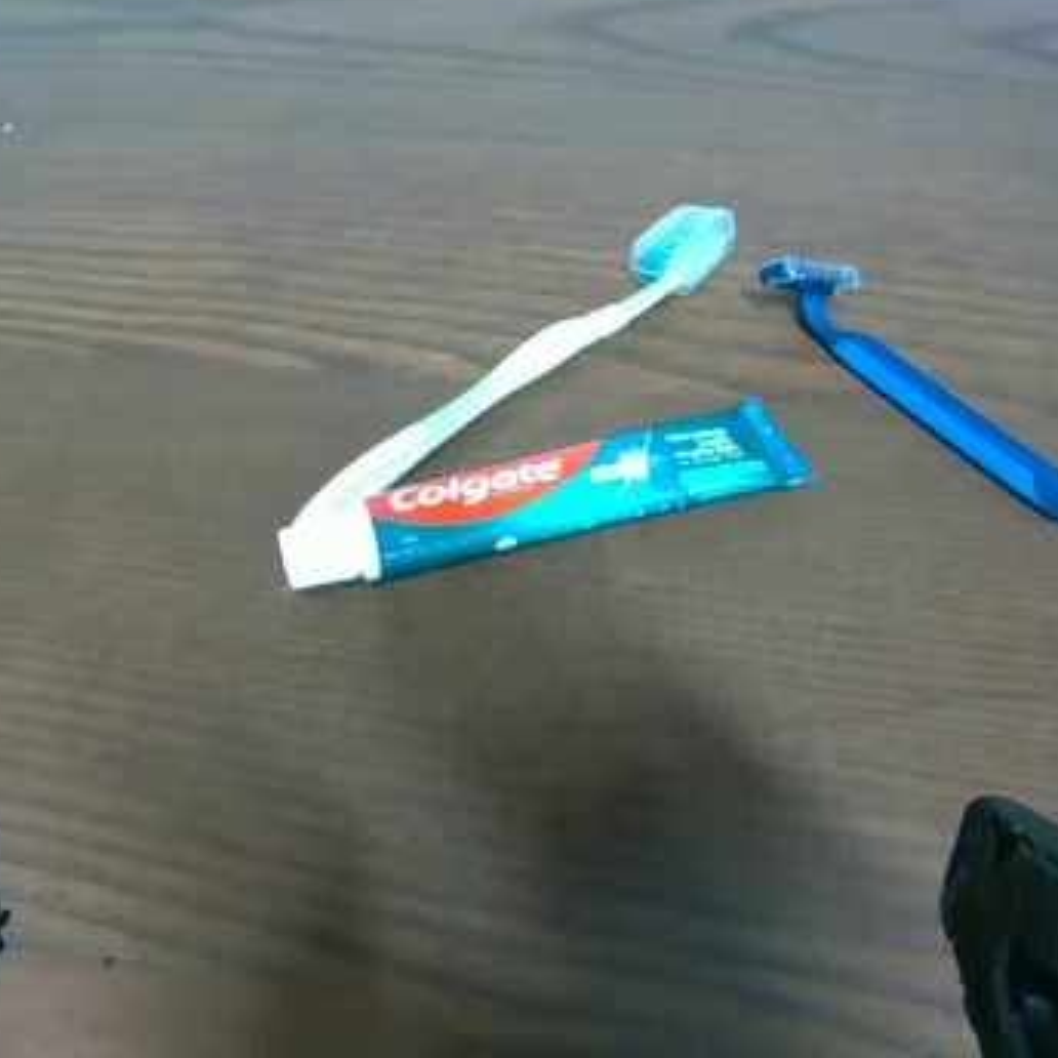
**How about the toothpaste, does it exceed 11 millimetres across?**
yes

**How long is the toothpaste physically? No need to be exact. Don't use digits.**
one hundred forty-two millimetres

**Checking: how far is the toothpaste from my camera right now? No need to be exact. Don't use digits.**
two hundred seventy-five millimetres

